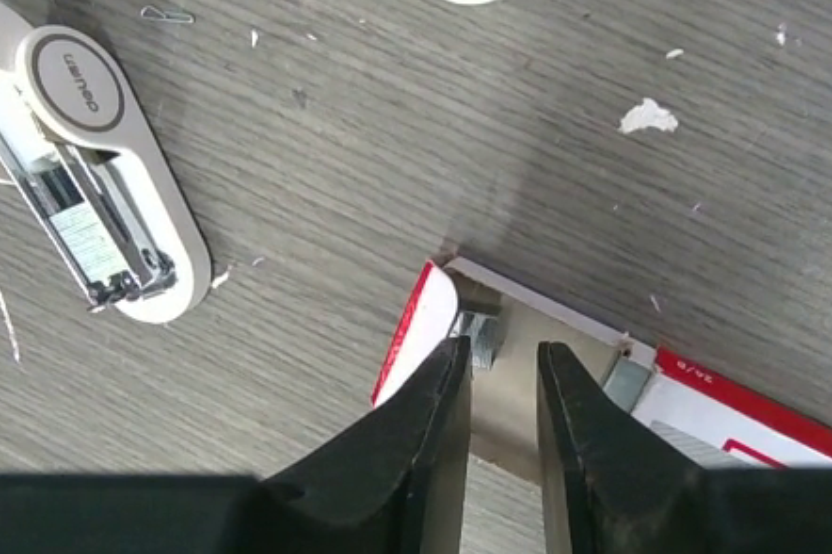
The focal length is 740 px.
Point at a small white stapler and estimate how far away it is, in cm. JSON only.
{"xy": [36, 110], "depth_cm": 14.2}
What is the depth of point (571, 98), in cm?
14.3
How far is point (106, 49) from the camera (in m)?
0.163
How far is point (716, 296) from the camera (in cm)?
14.9
